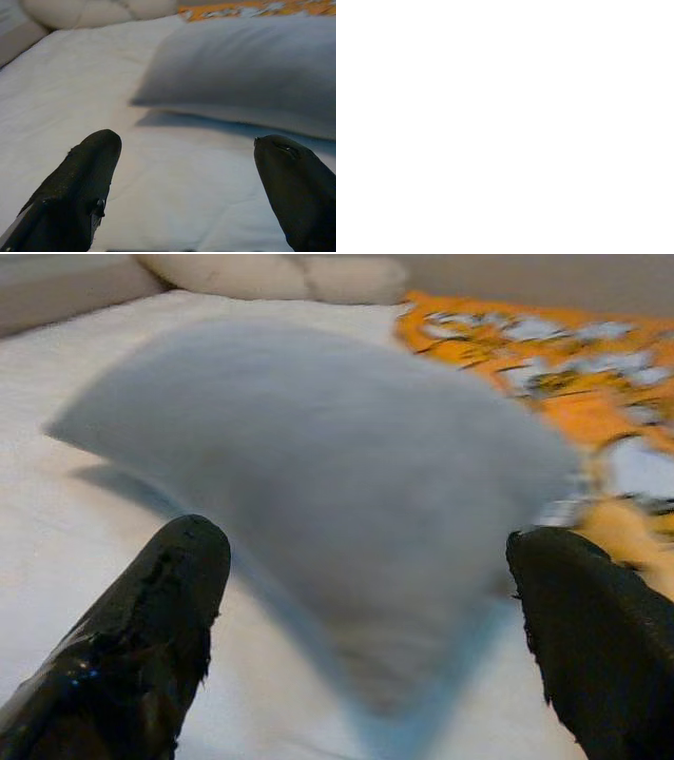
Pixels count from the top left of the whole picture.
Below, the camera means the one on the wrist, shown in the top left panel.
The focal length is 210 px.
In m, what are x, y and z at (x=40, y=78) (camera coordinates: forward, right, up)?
(0.607, -0.369, 0.137)

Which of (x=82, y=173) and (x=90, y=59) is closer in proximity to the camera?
(x=82, y=173)

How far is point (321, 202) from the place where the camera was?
0.202 feet

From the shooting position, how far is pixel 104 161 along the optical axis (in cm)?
8.1

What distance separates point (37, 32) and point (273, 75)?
1024 millimetres

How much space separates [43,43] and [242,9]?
0.88 metres

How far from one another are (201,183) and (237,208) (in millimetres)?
53

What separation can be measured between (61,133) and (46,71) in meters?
0.34

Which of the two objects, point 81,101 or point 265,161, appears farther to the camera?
point 81,101

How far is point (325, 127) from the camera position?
278 millimetres

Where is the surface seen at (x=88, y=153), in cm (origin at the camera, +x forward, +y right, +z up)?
(7.6, -2.9, -0.9)

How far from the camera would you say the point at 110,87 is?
1.719 feet

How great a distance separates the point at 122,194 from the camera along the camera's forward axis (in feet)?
0.94

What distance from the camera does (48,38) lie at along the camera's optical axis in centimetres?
92.1

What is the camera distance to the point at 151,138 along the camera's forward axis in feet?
1.19

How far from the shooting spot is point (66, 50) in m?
0.80

